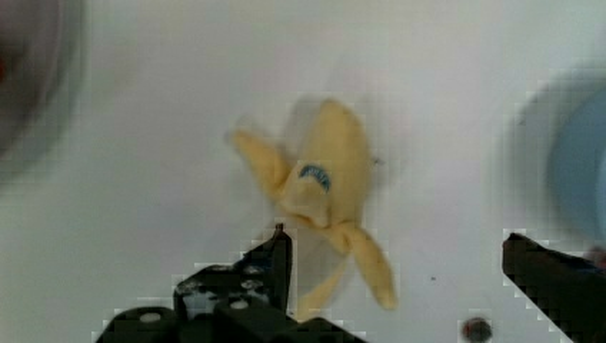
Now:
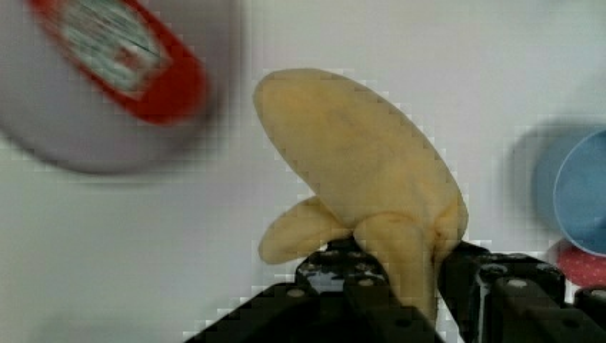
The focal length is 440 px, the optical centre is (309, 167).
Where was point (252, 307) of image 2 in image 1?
on the gripper
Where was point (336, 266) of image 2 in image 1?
on the gripper
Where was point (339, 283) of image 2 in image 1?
on the gripper
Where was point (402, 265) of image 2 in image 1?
moved
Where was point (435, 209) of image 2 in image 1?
moved
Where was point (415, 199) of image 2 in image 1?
moved
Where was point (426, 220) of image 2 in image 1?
moved
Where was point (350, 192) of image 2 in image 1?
moved
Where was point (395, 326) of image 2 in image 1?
on the gripper
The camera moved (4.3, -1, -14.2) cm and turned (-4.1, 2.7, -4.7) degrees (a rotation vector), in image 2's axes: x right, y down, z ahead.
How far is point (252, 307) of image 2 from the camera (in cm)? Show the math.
In image 1: it moves with the camera, so can't triangulate
Depth ~ 10.2 cm
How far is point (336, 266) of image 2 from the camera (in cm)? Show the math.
In image 1: it moves with the camera, so can't triangulate
Depth ~ 12.6 cm
